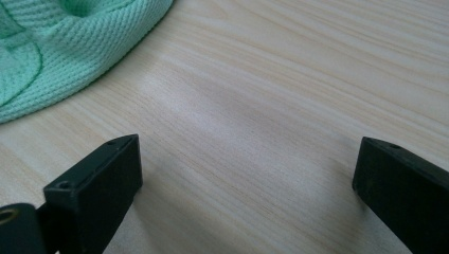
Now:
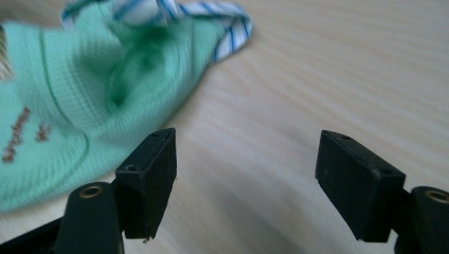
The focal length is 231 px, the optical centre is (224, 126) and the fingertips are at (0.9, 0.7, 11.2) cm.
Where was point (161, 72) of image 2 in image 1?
out of view
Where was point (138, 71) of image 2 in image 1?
out of view
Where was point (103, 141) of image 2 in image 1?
[58, 44]
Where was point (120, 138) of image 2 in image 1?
[79, 39]
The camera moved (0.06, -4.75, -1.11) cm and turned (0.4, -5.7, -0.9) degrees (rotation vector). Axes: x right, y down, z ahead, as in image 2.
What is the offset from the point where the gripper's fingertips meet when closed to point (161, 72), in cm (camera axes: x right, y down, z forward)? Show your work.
Match in image 1: out of view, so can't triangulate
Depth ≈ 16.4 cm
Right of the camera = (x − centre x) × depth ÷ focal length = (161 − 224) × 16.4 ÷ 231 = -4.5 cm
Down from the camera = (y − centre y) × depth ÷ focal length = (72 − 126) × 16.4 ÷ 231 = -3.8 cm
From the fingertips = (right, down, depth) − fingertips = (-4.5, -3.8, 16.4) − (0.9, 0.7, 11.2) = (-5.4, -4.5, 5.2) cm
Would closing now pinch that exact spot? no
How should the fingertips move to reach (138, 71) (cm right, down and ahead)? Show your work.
Match in image 1: out of view, so can't triangulate
Depth ≈ 16.4 cm
Right of the camera = (x − centre x) × depth ÷ focal length = (138 − 224) × 16.4 ÷ 231 = -6.1 cm
Down from the camera = (y − centre y) × depth ÷ focal length = (71 − 126) × 16.4 ÷ 231 = -3.9 cm
From the fingertips = (right, down, depth) − fingertips = (-6.1, -3.9, 16.4) − (0.9, 0.7, 11.2) = (-7.0, -4.6, 5.2) cm
Would closing now pinch that exact spot? no
